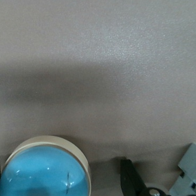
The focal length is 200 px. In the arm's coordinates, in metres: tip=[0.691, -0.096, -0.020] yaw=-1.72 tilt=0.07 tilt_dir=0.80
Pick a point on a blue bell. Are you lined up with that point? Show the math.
Blue bell: at (44, 173)
Spot straight below the gripper: (60, 164)
Gap right in the image ≈ -0.003 m
Gap up in the image ≈ 0.016 m, ignoring height (the point only appears below the landing spot because of the viewpoint)
Image right, in the arm's axes = (cos(yaw), sin(yaw)) = (cos(-1.72), sin(-1.72)) = (-0.149, -0.989)
Image up, in the arm's axes = (-sin(yaw), cos(yaw)) = (0.989, -0.149)
Move = gap right * image right + gap up * image up = -0.003 * (-0.149, -0.989) + 0.016 * (0.989, -0.149) = (0.016, 0.001) m
Goal = tip + move = (0.691, -0.096) + (0.016, 0.001) = (0.707, -0.095) m
Length of the move = sqrt(0.016^2 + 0.001^2) = 0.016 m
Lined up (within 0.02 m)? 0.016 < 0.02, so yes
